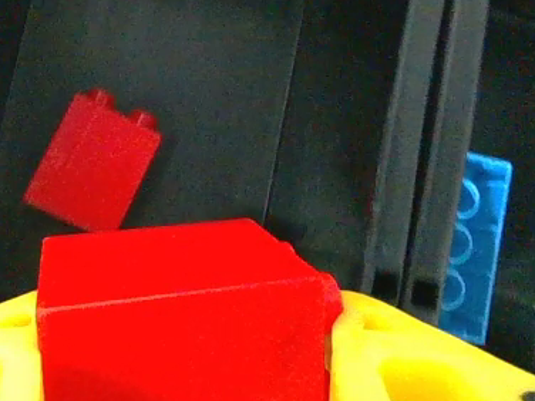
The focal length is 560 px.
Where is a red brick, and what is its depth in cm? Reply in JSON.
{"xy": [179, 343], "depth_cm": 7.3}
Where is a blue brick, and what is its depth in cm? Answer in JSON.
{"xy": [475, 243], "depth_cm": 19.3}
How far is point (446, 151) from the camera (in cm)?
13.3
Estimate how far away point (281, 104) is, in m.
0.207
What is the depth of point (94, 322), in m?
0.070
